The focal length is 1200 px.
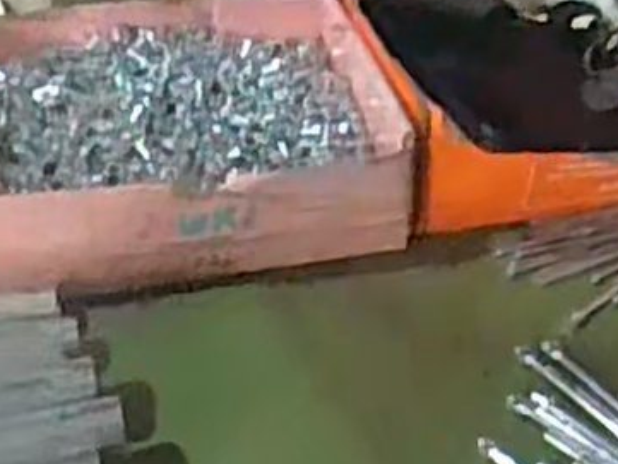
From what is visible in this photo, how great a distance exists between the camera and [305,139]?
51.3 centimetres

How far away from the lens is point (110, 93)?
1.736 feet

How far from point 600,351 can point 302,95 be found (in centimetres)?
17.2

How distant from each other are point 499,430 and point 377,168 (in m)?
0.111

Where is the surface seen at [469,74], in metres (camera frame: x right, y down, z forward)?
(0.081, -0.079, 0.596)

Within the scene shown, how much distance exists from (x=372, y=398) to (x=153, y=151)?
14.2cm

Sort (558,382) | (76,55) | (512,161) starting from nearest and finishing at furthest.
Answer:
1. (558,382)
2. (512,161)
3. (76,55)

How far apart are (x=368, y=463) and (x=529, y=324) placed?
90 mm

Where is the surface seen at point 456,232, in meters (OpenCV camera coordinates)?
(0.063, 0.000, 0.512)

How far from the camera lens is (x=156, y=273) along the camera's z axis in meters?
0.471

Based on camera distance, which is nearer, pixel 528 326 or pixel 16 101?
pixel 528 326

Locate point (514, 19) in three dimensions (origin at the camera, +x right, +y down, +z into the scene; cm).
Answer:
(10.2, -10.5, 58.8)

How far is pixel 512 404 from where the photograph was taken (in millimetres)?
436

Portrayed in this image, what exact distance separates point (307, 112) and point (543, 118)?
15.0cm

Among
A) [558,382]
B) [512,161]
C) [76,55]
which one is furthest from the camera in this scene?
[76,55]

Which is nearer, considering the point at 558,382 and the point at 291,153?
the point at 558,382

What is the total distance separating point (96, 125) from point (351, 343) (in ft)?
0.458

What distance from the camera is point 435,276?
48.7 centimetres

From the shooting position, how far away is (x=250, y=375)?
1.465 ft

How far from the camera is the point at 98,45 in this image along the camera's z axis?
21.43 inches

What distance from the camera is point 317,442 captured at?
0.426m

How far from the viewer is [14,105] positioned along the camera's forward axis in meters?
0.516

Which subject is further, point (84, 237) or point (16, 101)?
point (16, 101)
